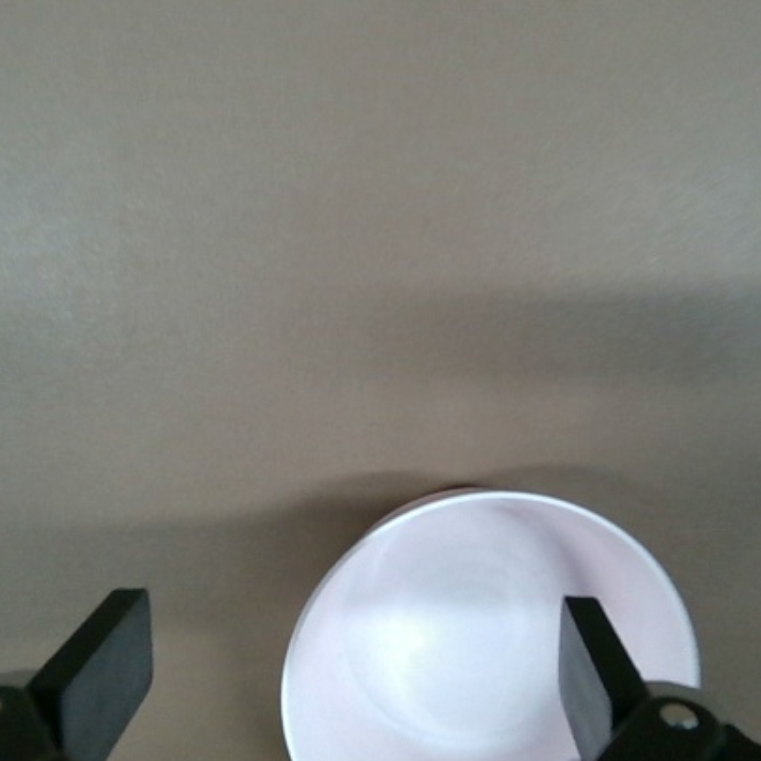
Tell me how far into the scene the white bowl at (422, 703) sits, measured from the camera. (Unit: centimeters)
It's about 24.6 cm away.
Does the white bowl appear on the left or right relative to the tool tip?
From what I can see, right.
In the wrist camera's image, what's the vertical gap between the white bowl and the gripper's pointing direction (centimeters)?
Go 6.0 cm down.
